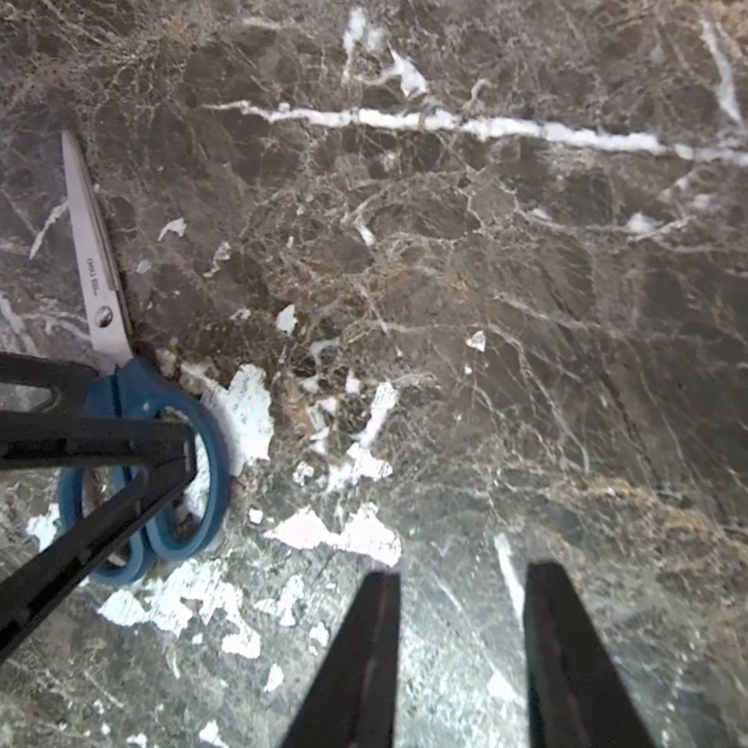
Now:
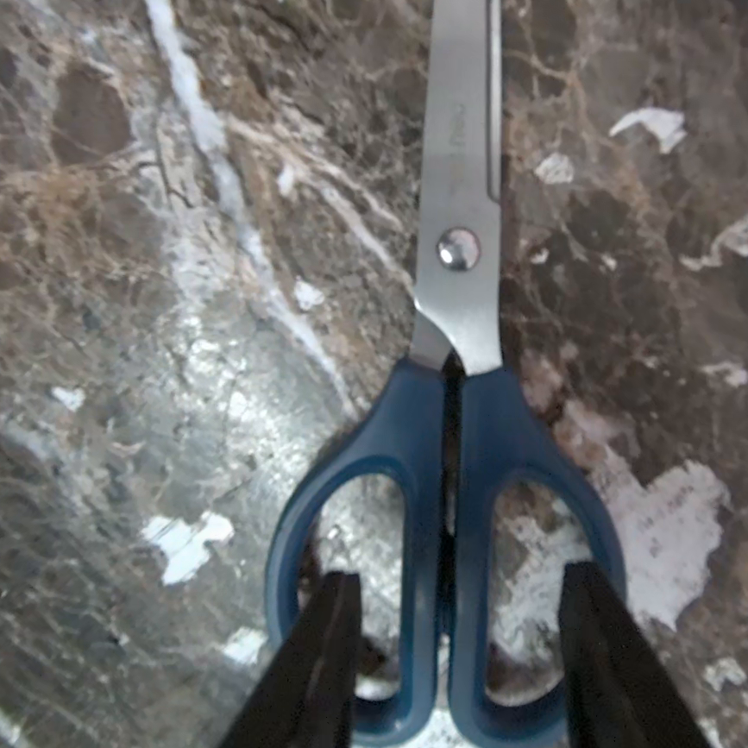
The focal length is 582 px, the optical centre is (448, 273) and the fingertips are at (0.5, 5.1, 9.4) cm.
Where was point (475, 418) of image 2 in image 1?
[126, 394]
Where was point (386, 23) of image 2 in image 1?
[67, 245]
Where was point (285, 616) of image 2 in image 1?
[73, 516]
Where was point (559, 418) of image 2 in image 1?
[180, 375]
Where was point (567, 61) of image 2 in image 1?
[134, 223]
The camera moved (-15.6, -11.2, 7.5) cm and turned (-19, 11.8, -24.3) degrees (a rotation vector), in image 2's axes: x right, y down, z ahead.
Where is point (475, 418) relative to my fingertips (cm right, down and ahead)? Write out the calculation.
In image 1: (126, 394)
Lens distortion: small
Without the rotation = (126, 394) rotated by (19, -11.8, 24.3) degrees = (-46, 8)
Parallax in x = -46 - 475 = -521 px
Pixels from centre = -46 - 448 = -494 px
Depth = (focal length × move right - pixels from centre × move ahead) / parallax = (582 × (-15.6) - (-494) × 7.5) / (-521) = (-9079.2 - (-3705)) / (-521) = -5374.2 / (-521) = 10.3 cm
Right of the camera ≈ 0.5 cm
Down from the camera ≈ 2.4 cm
Offset = (right, down, depth) - fingertips = (0.5, 2.4, 10.3) - (0.5, 5.1, 9.4) = (0.0, -2.7, 0.9) cm
Between the fingers? no
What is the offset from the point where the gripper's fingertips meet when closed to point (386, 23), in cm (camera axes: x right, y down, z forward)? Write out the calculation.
In image 1: (67, 245)
Lens distortion: small
Without the rotation = (67, 245) rotated by (19, -11.8, 24.3) degrees = (-94, -228)
Parallax in x = -94 - 386 = -480 px
Pixels from centre = -94 - 448 = -542 px
Depth = (focal length × move right - pixels from centre × move ahead) / parallax = (582 × (-15.6) - (-542) × 7.5) / (-480) = (-9079.2 - (-4065)) / (-480) = -5014.2 / (-480) = 10.4 cm
Right of the camera ≈ -1.1 cm
Down from the camera ≈ -4.2 cm
Offset = (right, down, depth) - fingertips = (-1.1, -4.2, 10.4) - (0.5, 5.1, 9.4) = (-1.6, -9.3, 1.0) cm
Between the fingers? no
